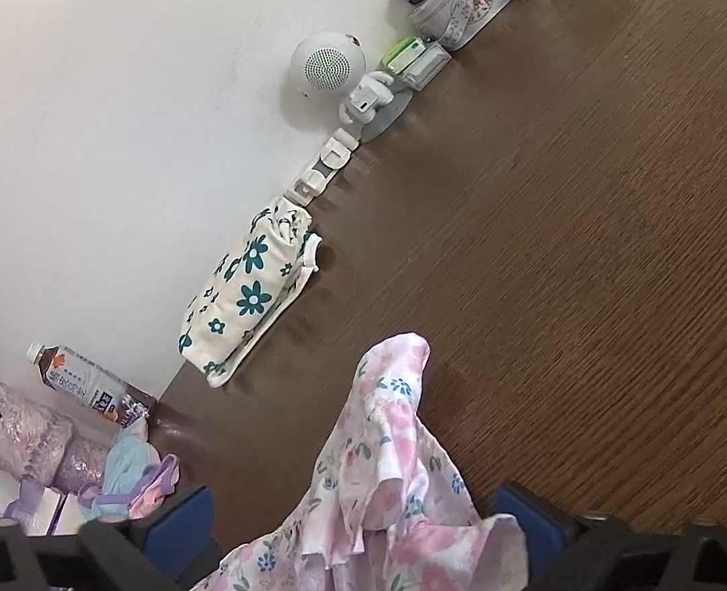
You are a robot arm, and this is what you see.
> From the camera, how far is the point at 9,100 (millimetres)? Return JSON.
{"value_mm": 505}
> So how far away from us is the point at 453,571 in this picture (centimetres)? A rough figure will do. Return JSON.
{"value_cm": 12}
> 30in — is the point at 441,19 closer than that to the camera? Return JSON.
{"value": true}
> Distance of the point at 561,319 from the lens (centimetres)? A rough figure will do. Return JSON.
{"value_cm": 18}
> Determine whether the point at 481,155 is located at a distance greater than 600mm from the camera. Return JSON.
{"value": false}
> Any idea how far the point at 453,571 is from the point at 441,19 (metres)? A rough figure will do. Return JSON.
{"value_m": 0.54}
